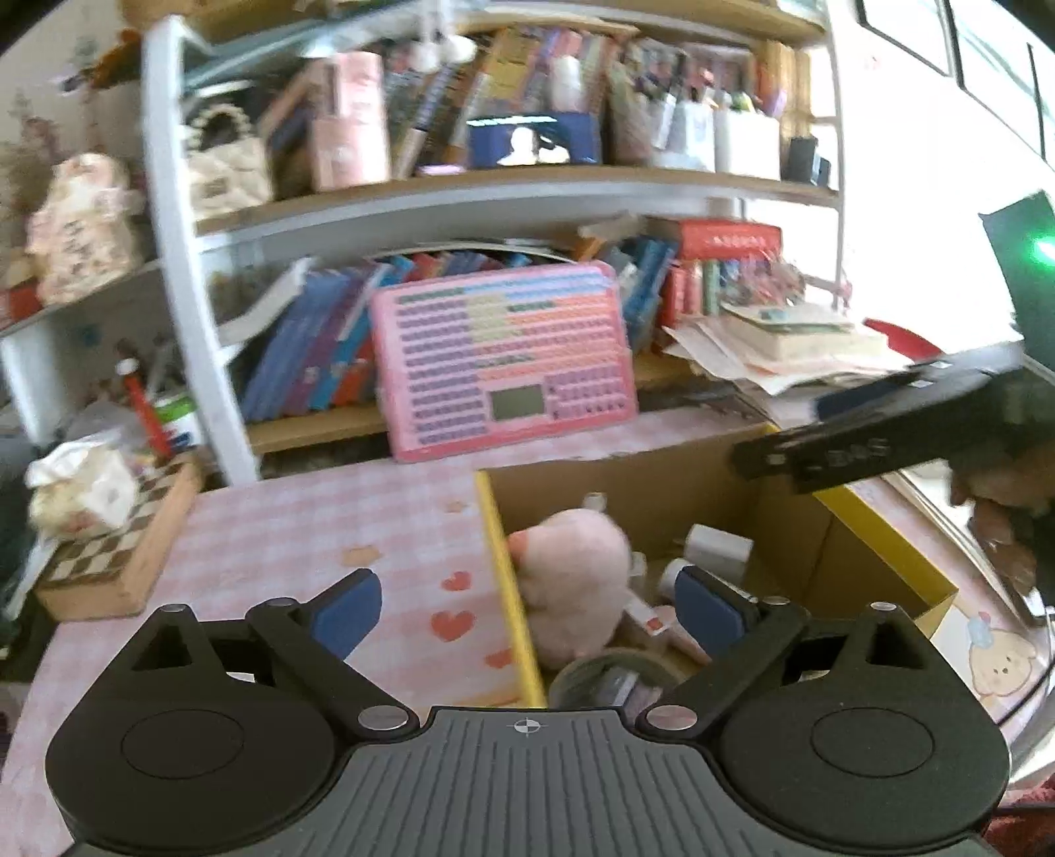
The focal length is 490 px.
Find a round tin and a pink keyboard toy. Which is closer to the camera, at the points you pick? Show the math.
Round tin: pixel (613, 673), depth ≈ 27.8 cm
Pink keyboard toy: pixel (501, 356), depth ≈ 60.9 cm
Compare the depths: 27.8 < 60.9
Closer: round tin
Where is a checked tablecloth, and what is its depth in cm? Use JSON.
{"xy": [316, 527], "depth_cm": 48.9}
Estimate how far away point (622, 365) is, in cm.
64.5
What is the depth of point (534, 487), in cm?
35.2
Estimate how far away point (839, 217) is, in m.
0.62
